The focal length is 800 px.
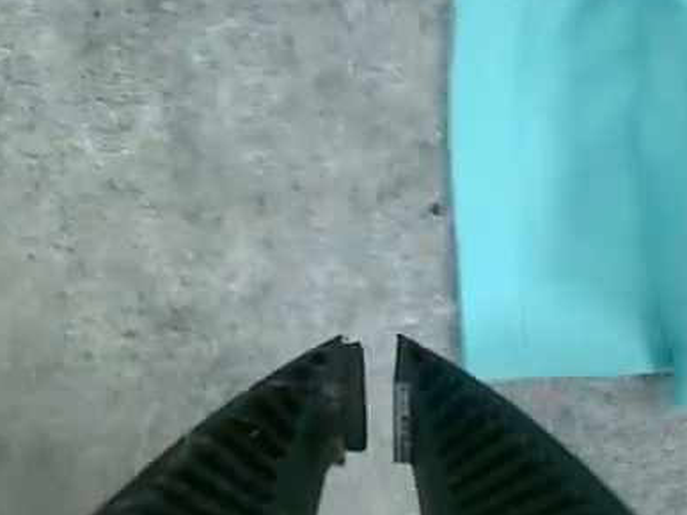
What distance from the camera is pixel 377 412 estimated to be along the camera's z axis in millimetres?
215

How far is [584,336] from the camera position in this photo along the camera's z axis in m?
0.202

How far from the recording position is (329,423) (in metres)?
0.118

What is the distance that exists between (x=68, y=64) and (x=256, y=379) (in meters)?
0.087

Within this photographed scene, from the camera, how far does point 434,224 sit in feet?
0.620

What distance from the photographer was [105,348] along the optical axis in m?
0.203

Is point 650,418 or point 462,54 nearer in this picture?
point 462,54

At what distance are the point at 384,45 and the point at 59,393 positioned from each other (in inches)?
4.67

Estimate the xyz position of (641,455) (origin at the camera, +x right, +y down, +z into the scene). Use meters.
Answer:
(0.084, 0.056, 0.223)

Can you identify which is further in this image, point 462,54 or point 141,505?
point 462,54

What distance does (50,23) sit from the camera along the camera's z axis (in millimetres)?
167

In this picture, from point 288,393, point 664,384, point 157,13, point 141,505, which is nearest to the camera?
point 141,505

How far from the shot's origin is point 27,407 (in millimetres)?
211

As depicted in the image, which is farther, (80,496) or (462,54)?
(80,496)

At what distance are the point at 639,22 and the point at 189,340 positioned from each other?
12.8 centimetres

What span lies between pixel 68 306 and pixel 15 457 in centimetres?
4.9

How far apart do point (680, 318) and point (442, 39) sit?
0.295ft

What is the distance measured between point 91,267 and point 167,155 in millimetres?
34

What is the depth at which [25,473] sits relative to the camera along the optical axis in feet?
0.723

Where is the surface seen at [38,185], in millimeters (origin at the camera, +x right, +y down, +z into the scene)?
(-67, -16, 183)

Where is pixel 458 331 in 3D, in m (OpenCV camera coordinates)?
(0.029, 0.019, 0.203)

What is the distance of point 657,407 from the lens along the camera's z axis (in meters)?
0.216

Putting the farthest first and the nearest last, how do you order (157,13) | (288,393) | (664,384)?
(664,384) → (157,13) → (288,393)
